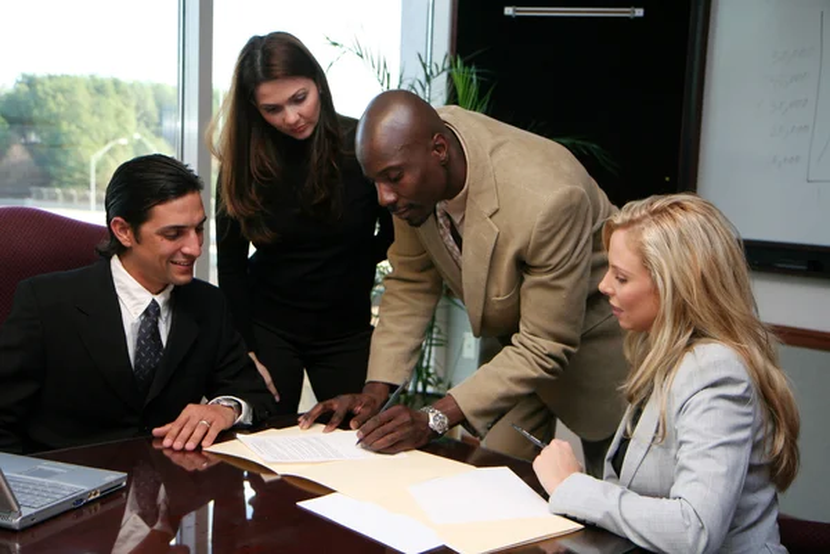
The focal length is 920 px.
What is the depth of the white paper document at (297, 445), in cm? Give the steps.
Opposite edges: (240, 442), (357, 439)
Physical size: about 21.9 cm
Apparent size = sqrt((357 - 240)^2 + (442 - 439)^2) = 117 px
Distance from the camera = focal length * physical size / apparent size = 920 * 21.9 / 117 = 172.2 cm
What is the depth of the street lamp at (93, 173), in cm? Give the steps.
Opposite edges: (126, 137), (90, 209)
Physical size: about 26.1 cm
Apparent size = sqrt((126 - 90)^2 + (209 - 137)^2) = 80 px
Distance from the camera = focal length * physical size / apparent size = 920 * 26.1 / 80 = 300.1 cm
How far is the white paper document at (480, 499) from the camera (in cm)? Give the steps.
Opposite edges: (415, 502), (536, 492)
Physical size: about 19.5 cm
Apparent size = sqrt((536 - 415)^2 + (502 - 492)^2) = 121 px
Distance from the camera = focal length * physical size / apparent size = 920 * 19.5 / 121 = 148.3 cm
